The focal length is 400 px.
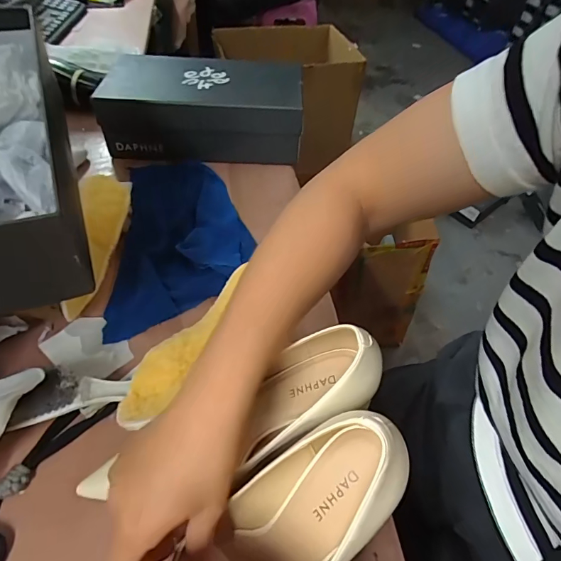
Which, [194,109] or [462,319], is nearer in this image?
[194,109]

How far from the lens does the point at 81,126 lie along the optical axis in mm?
708

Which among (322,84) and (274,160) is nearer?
(274,160)

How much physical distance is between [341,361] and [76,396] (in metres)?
0.23

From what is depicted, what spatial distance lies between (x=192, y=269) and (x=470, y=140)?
1.065ft

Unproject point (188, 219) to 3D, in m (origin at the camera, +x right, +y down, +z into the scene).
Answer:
(-0.122, -0.081, 0.535)

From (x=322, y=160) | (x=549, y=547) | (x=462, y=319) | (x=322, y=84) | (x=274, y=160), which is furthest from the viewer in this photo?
(x=322, y=160)

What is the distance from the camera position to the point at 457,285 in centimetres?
159.5

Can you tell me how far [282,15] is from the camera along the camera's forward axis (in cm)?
213.8

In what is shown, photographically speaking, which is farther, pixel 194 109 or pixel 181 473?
pixel 194 109

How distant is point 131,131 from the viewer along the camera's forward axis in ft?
2.00

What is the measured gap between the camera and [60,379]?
330mm

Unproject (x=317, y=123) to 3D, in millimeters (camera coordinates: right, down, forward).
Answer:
(165, -692, 1785)

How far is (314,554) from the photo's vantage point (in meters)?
0.25

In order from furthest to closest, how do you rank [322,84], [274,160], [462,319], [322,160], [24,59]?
1. [322,160]
2. [322,84]
3. [462,319]
4. [274,160]
5. [24,59]

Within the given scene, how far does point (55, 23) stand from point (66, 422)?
1.08 m

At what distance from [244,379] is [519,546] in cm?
26.0

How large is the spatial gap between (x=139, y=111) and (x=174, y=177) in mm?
105

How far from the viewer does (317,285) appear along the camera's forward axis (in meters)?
0.31

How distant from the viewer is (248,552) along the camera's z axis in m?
0.29

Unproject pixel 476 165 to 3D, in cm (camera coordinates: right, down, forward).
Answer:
(12.3, -7.2, 25.3)

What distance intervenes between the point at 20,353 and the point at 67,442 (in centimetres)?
11.6

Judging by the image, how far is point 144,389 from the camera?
1.157ft
